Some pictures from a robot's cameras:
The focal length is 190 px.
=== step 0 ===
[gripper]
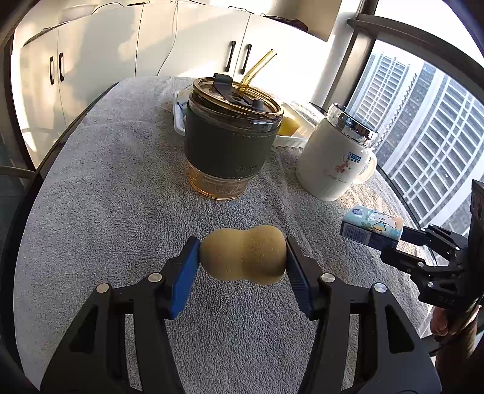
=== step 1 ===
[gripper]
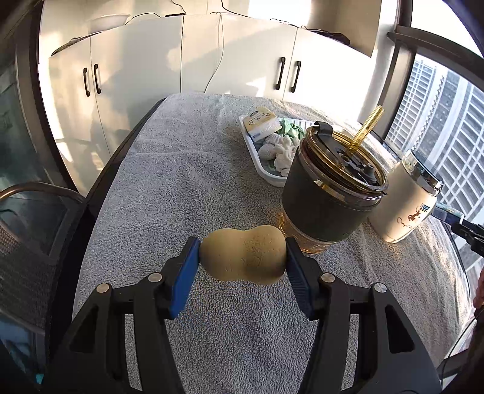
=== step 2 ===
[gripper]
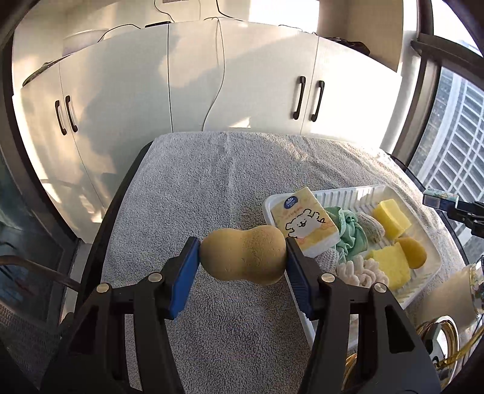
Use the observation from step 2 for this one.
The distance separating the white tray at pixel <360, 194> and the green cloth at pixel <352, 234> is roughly 11 cm.
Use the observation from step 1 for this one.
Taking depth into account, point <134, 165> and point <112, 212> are 9 cm apart.
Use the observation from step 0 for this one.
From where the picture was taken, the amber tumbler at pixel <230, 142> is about 14 cm away.
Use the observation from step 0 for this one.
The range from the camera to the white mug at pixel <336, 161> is 20 cm.
